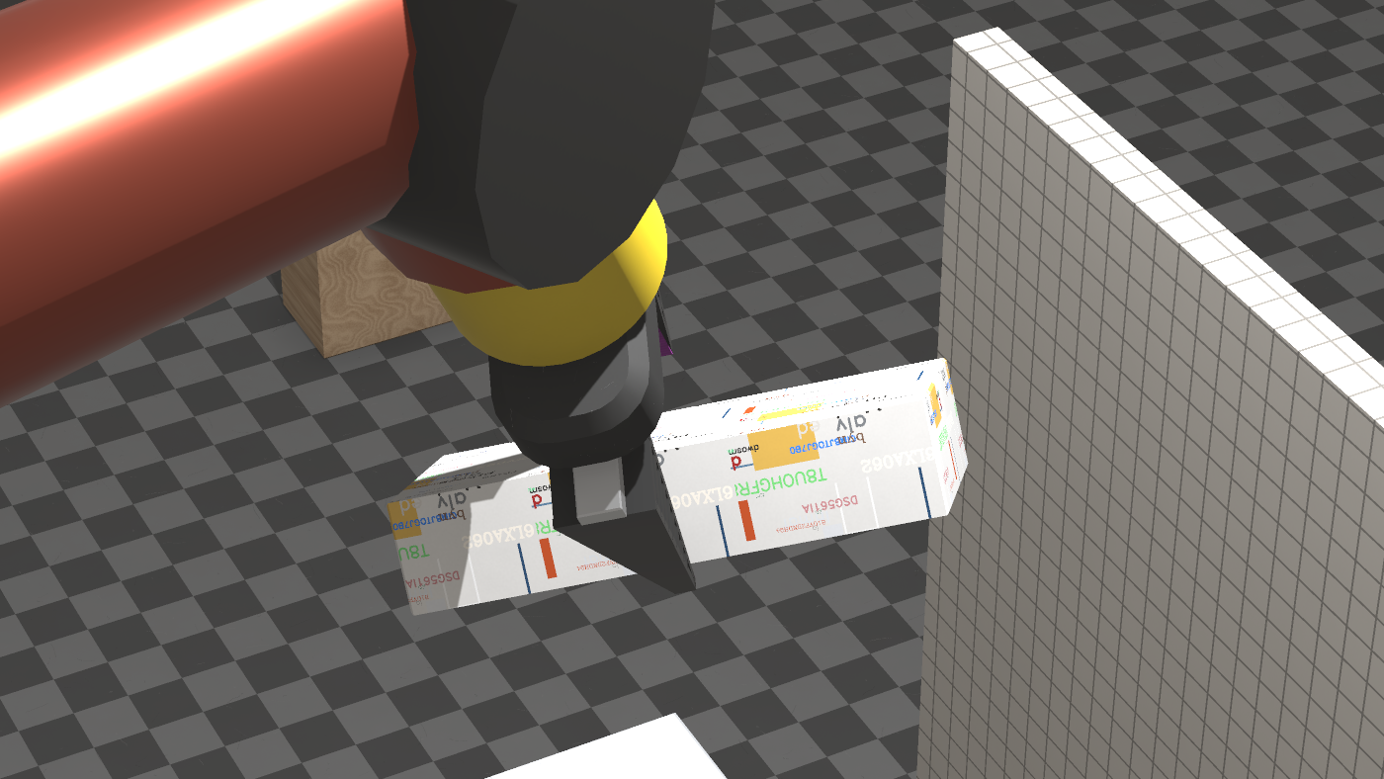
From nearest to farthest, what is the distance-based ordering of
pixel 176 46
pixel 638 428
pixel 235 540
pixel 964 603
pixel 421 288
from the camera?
1. pixel 176 46
2. pixel 638 428
3. pixel 964 603
4. pixel 235 540
5. pixel 421 288

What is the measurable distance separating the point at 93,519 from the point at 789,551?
52.4 centimetres

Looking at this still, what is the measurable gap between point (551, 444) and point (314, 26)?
0.680ft

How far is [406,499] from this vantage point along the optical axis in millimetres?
1153

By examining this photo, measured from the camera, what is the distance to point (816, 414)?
1143 mm

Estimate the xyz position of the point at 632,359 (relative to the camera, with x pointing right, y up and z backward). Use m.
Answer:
(-0.016, 0.008, -1.035)

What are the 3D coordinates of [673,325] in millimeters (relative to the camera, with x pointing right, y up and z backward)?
(-15, 51, -3044)

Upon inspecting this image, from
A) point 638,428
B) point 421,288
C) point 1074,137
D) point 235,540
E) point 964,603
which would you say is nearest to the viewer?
point 638,428

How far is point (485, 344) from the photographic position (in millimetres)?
1035

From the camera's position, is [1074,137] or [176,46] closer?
[176,46]

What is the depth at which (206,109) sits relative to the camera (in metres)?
0.83

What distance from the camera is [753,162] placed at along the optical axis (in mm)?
3237

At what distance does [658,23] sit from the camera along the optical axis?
0.93 m

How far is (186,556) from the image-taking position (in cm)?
280.7

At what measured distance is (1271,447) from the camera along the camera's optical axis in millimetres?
1310

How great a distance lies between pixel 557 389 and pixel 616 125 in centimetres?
12.7

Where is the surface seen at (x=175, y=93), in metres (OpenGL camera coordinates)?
(-0.112, 0.064, -0.822)

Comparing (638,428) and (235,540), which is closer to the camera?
(638,428)

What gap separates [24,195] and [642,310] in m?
0.28

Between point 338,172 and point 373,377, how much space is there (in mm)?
2131

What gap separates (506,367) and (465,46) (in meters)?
0.18

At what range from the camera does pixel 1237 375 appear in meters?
1.32
